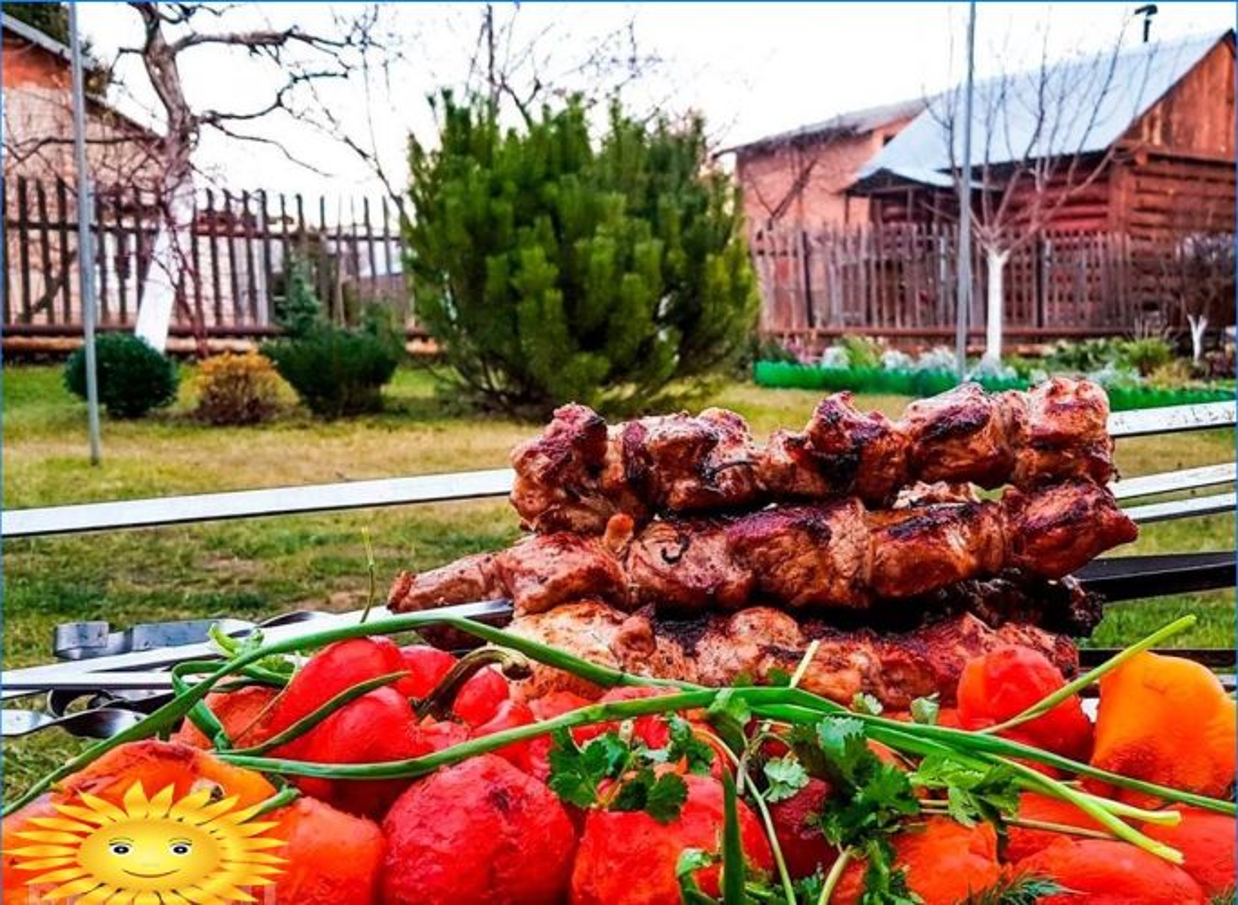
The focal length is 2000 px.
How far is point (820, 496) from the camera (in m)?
0.98
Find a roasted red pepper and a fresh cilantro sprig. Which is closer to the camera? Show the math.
Roasted red pepper: at (1016, 694), depth ≈ 75.8 cm
Fresh cilantro sprig: at (627, 771), depth ≈ 66.2 cm
Compare the depths: 66.2 < 75.8
Closer: fresh cilantro sprig
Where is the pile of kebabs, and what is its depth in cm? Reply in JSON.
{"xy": [808, 542], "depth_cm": 94.7}
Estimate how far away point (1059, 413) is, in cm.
99.3
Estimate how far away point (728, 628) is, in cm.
93.8
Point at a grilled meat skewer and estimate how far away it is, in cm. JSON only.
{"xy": [790, 558], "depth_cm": 94.8}
